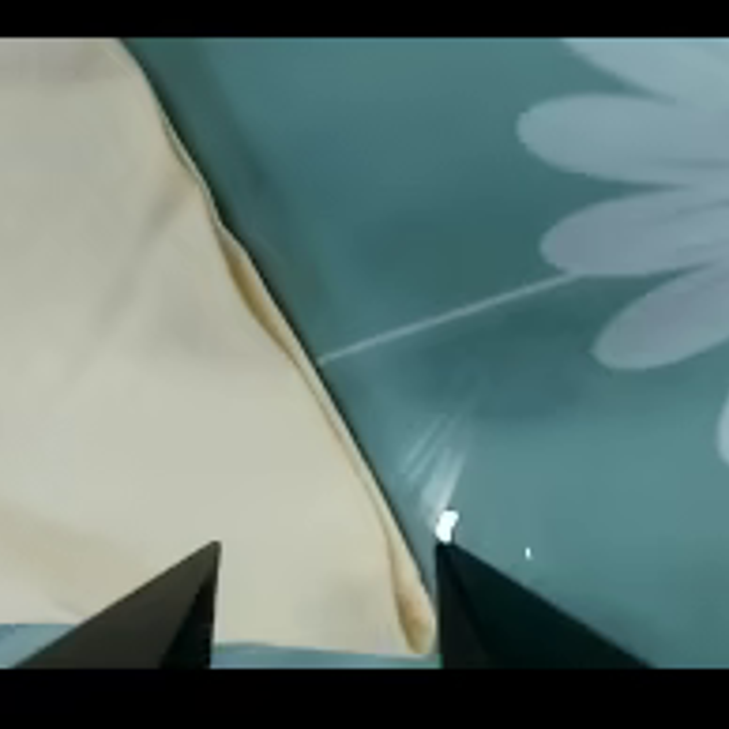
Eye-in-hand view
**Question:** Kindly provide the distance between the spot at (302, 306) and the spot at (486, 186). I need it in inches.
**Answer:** 2.2in.

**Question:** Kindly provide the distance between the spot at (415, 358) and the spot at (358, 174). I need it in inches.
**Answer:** 1.7in.

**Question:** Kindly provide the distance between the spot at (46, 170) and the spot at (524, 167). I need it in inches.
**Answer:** 4.8in.

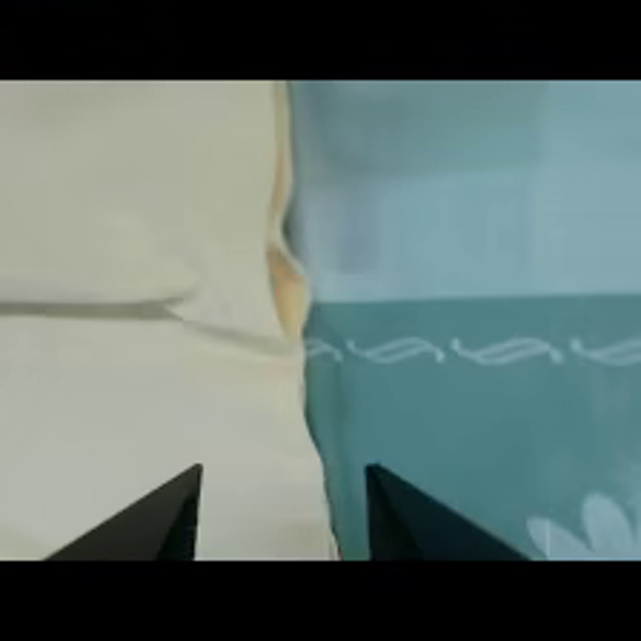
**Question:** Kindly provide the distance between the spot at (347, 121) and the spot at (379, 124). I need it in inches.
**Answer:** 0.4in.

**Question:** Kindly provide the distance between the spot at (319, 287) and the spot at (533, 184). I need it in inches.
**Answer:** 3.1in.

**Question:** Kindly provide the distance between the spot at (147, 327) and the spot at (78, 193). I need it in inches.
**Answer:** 2.3in.

